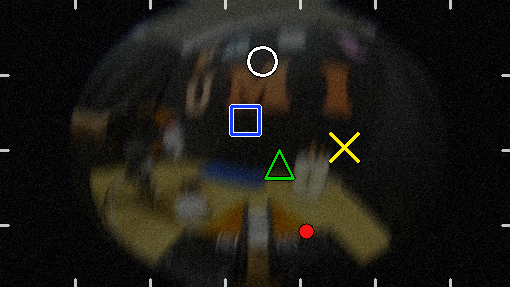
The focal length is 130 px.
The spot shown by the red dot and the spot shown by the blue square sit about 62.7 centimetres from each other.
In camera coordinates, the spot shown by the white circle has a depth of 56.7 centimetres.
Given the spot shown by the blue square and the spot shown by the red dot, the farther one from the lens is the spot shown by the blue square.
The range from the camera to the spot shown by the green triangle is 61.9 centimetres.
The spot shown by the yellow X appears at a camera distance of 46.9 centimetres.
